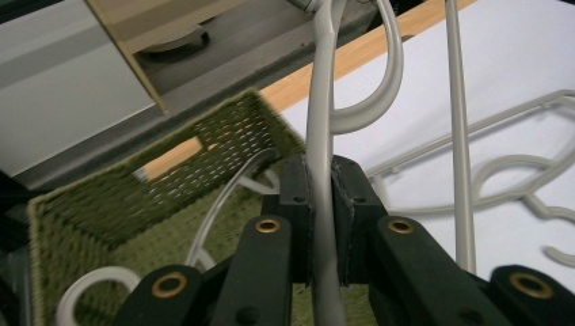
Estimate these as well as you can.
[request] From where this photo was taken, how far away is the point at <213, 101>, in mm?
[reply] 1472 millimetres.
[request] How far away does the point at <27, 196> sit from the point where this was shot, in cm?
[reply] 105.0 centimetres.
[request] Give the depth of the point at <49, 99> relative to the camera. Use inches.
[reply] 45.0 inches.
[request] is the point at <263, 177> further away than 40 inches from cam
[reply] Nope.
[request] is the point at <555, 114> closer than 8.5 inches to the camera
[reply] Nope.
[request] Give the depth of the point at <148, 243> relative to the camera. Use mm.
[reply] 368 millimetres.
